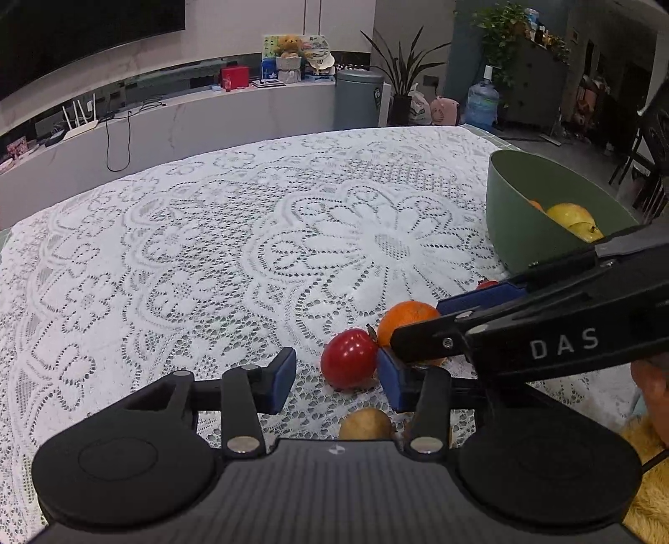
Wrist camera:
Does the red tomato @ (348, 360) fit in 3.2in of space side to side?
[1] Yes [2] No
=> 1
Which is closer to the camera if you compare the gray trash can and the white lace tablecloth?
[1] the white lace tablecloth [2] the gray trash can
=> 1
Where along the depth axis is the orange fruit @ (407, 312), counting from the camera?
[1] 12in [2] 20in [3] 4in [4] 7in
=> 4
